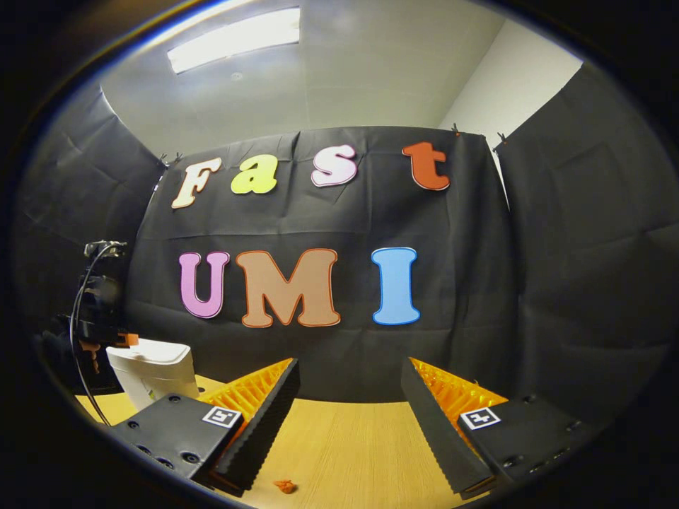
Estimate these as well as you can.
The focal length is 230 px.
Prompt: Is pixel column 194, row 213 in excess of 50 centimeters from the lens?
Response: Yes.

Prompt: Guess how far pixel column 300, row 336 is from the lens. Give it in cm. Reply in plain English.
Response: Roughly 68.9 centimeters.

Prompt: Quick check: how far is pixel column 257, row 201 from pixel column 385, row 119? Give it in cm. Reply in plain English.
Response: 178.8 centimeters

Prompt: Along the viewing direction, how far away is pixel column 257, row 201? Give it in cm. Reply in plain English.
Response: Around 85.6 centimeters.

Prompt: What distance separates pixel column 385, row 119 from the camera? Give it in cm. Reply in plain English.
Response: It's roughly 188.8 centimeters from the lens.

